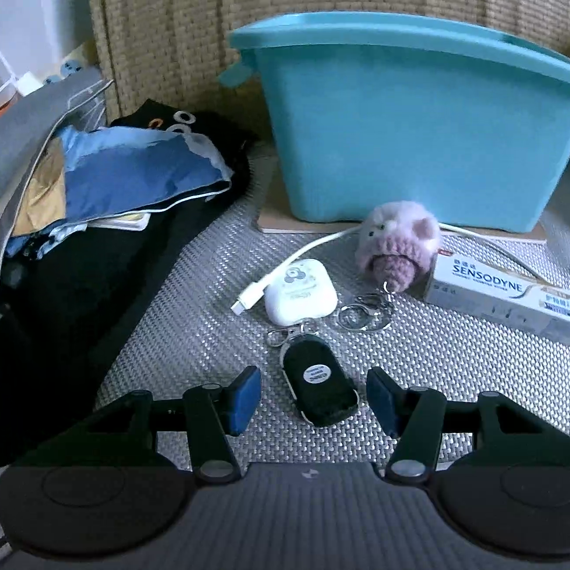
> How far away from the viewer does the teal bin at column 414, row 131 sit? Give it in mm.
around 180 mm
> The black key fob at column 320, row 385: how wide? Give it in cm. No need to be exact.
around 3 cm
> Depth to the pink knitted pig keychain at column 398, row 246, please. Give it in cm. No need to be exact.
around 19 cm
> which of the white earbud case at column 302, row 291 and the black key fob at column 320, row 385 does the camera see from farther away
the white earbud case
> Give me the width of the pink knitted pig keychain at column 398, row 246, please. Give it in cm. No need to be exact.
around 5 cm
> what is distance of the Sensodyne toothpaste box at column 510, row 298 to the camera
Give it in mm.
around 171 mm
